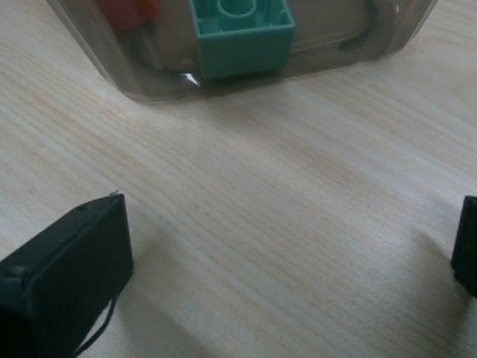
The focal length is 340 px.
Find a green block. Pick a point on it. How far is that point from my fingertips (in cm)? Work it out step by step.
Where the fingertips would meet: pixel (287, 203), depth ≈ 11.2 cm
Green block: pixel (243, 26), depth ≈ 10.8 cm
Forward = object depth − fingertip depth = 10.8 − 11.2 = -0.4 cm
Right of the fingertips ≈ -1.4 cm
Down from the fingertips ≈ -5.8 cm
Distance = √(forward² + right² + down²) = √((-0.4)² + (-1.4)² + (-5.8)²) = 6.0 cm
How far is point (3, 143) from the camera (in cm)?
11.7
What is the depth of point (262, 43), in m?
0.107
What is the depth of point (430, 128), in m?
0.119
